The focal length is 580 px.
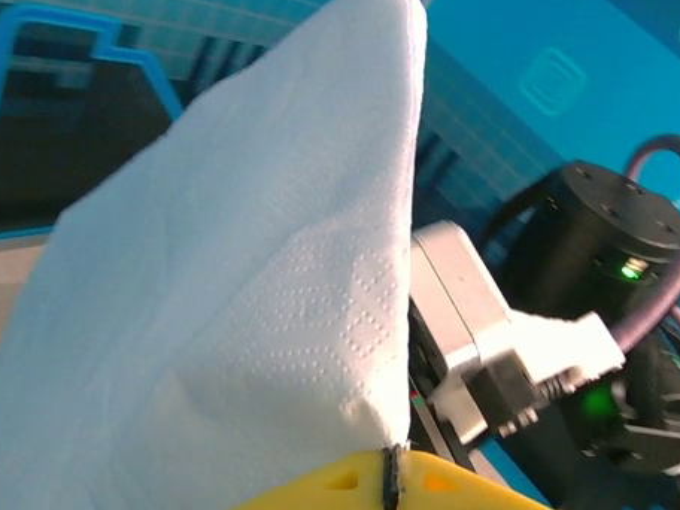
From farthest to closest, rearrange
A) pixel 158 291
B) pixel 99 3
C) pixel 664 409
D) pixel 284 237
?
1. pixel 99 3
2. pixel 664 409
3. pixel 158 291
4. pixel 284 237

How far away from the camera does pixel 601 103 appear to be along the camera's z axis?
2.547 feet

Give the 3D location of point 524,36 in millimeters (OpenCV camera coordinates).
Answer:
(266, -316, 826)

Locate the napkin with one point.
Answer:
(234, 287)

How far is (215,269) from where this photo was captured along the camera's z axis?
0.450 ft

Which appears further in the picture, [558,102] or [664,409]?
[558,102]

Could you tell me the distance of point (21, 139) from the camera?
2.215 feet

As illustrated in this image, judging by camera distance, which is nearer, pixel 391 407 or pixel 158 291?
pixel 391 407

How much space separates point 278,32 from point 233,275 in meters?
0.747

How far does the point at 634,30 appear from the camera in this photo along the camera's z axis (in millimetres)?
736

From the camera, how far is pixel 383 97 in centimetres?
12.9

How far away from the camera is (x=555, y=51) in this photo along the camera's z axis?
2.635 ft

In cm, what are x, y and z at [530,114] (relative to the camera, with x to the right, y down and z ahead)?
(28.0, -20.7, 84.0)

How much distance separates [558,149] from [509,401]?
0.750 metres

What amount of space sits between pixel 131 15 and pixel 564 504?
0.919m

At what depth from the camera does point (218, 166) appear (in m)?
0.151

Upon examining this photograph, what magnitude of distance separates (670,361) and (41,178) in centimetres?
71.3

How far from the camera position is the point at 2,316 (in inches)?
25.94
